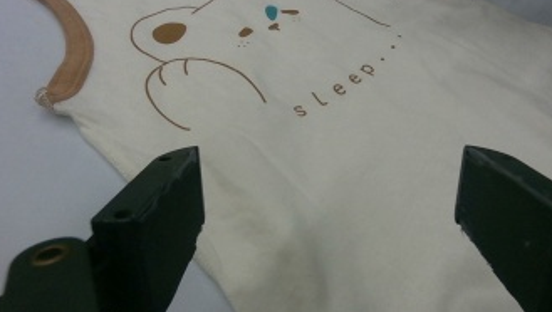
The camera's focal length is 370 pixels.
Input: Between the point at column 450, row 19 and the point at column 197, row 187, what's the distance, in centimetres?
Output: about 24.7 centimetres
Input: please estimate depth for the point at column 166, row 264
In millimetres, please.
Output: about 79 millimetres
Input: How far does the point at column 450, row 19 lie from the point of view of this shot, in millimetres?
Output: about 259 millimetres
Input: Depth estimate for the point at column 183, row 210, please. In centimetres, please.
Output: about 8.8 centimetres
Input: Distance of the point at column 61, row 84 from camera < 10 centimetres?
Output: no
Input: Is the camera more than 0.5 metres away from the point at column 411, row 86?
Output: no
